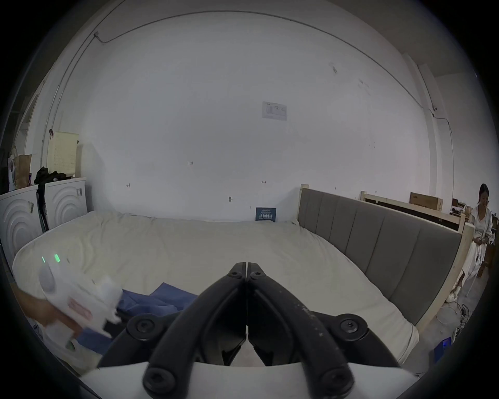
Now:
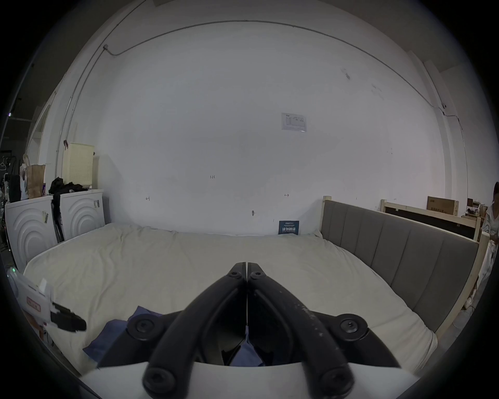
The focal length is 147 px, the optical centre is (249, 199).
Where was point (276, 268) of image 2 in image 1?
[248, 252]
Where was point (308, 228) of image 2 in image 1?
[285, 215]
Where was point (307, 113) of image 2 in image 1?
[289, 103]
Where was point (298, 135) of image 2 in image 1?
[278, 124]
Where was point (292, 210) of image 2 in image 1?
[269, 197]
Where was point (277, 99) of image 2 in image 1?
[259, 88]
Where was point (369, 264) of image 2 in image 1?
[343, 251]
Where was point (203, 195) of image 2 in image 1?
[181, 182]
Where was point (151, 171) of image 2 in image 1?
[132, 158]
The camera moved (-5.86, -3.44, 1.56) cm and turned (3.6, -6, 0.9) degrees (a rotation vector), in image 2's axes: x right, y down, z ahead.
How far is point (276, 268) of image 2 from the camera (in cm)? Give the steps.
Same point in image 1: (248, 252)
Lens distortion: too large to triangulate
Depth: about 65.4 cm
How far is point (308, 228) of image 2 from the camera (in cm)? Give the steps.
Same point in image 1: (285, 215)
Lens distortion: small
With the camera's turn undone = (285, 215) rotated by (-3.6, 6, -0.9) degrees = (303, 224)
Parallax in x = 303 - 308 = -5 px, too small to triangulate
Depth: about 122.2 cm
